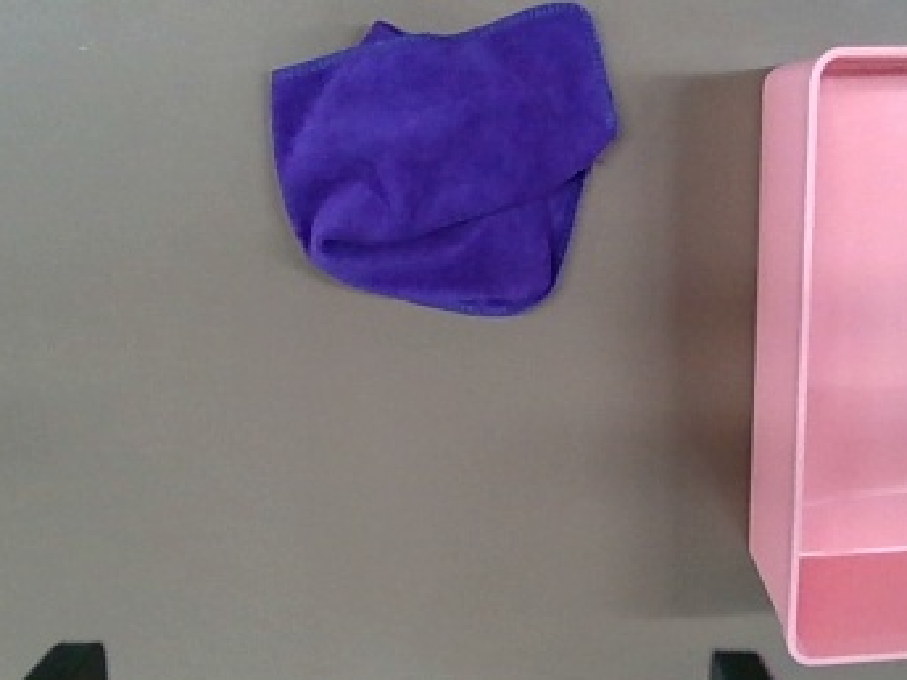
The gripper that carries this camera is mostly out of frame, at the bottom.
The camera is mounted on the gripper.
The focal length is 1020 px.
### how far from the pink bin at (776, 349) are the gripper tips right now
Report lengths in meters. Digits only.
0.428

